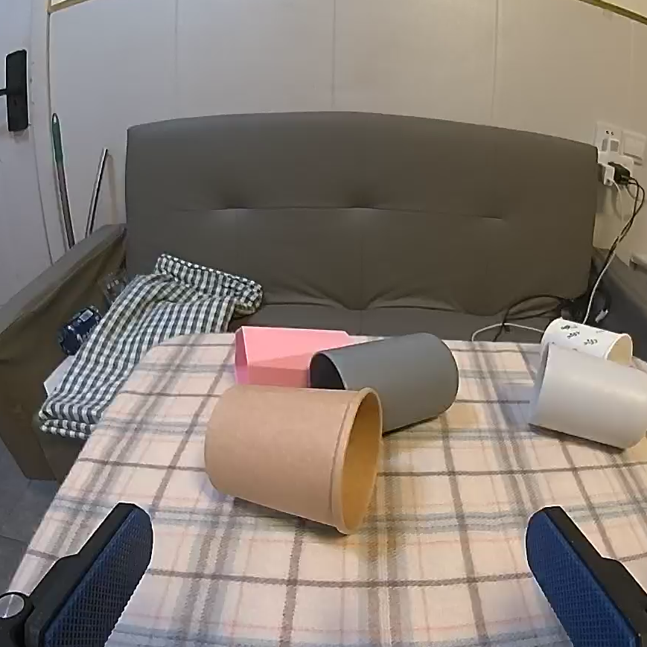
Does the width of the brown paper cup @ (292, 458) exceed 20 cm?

no

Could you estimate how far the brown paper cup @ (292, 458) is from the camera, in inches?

9.4 in.

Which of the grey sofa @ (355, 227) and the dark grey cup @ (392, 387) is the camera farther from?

The grey sofa, I'd say.

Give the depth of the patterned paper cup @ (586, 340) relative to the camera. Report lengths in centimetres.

I'd estimate 39.8 cm.

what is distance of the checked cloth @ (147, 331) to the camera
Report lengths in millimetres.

The depth is 816 mm.

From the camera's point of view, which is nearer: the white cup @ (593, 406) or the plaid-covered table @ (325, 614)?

The closer one is the plaid-covered table.

